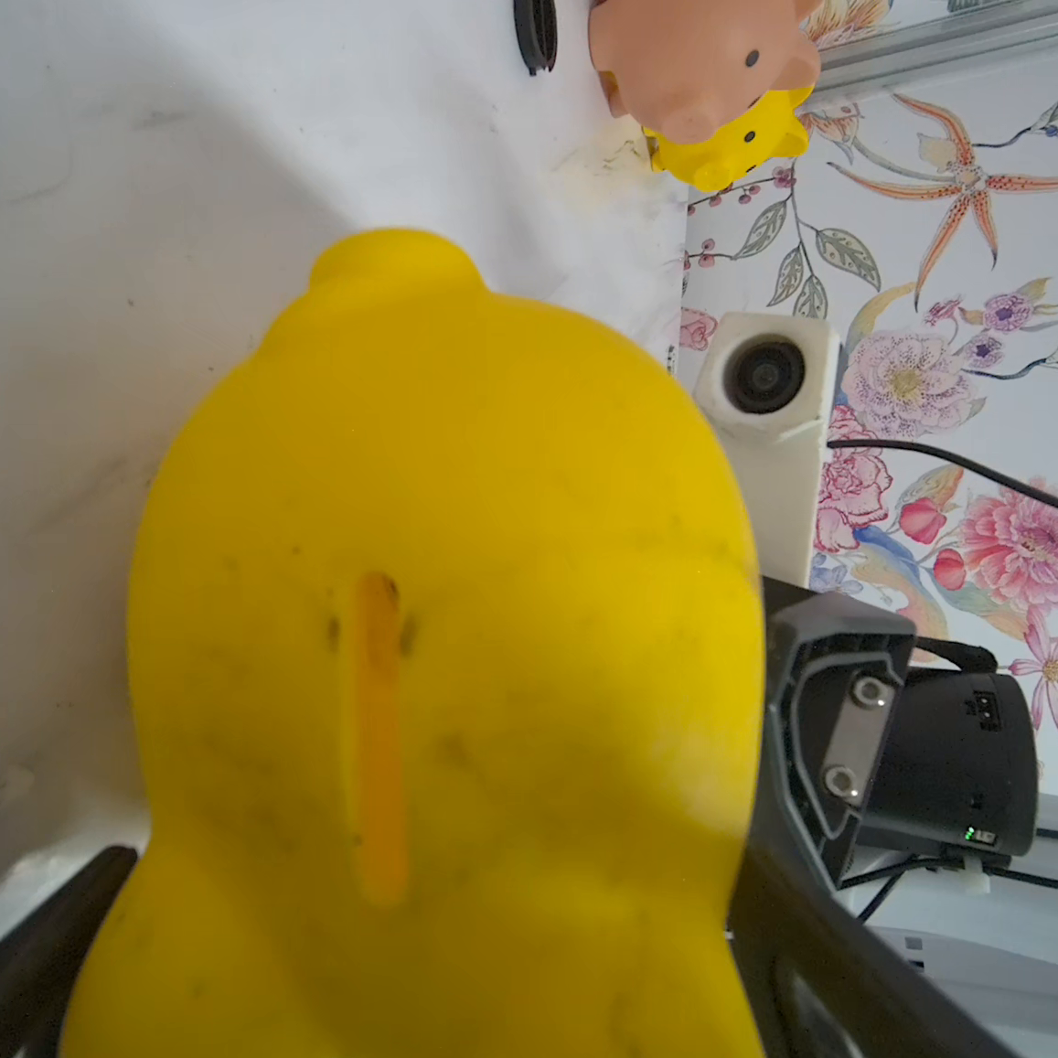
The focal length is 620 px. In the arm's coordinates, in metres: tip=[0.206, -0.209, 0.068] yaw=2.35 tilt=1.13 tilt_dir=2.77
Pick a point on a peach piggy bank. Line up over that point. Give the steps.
Peach piggy bank: pixel (688, 58)
Where the gripper would land: (177, 794)
Gap right in the image ≈ 0.264 m
Gap up in the image ≈ 0.251 m
Image right, in the arm's axes = (cos(yaw), sin(yaw)) = (cos(2.35), sin(2.35)) = (-0.703, 0.711)
Image up, in the arm's axes = (-sin(yaw), cos(yaw)) = (-0.711, -0.703)
Move = gap right × image right + gap up × image up = 0.264 × (-0.703, 0.711) + 0.251 × (-0.711, -0.703) = (-0.364, 0.011) m
New position = tip + move = (0.206, -0.209) + (-0.364, 0.011) = (-0.158, -0.198) m
Distance to move = √((-0.364)² + 0.011²) = 0.364 m
Lined up before the move (within 0.02 m)? 0.364 ≥ 0.02, so no
